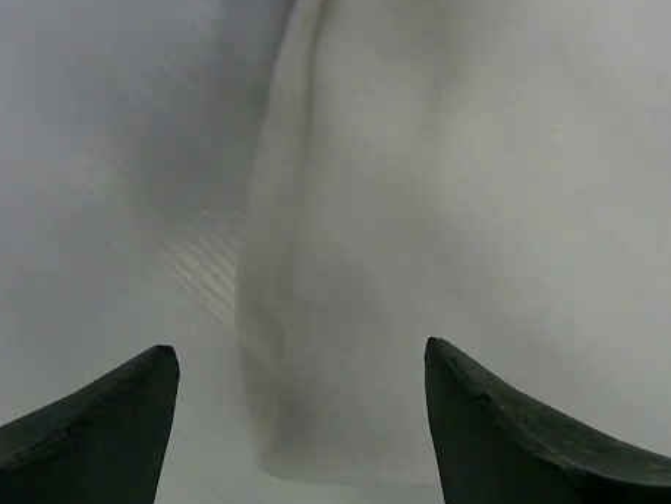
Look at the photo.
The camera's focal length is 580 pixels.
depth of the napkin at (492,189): 0.203 m
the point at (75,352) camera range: 0.222 m
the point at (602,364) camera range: 0.204 m
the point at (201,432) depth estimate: 0.220 m
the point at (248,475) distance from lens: 0.220 m
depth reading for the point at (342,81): 0.205 m
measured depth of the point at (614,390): 0.204 m
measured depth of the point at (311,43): 0.205 m
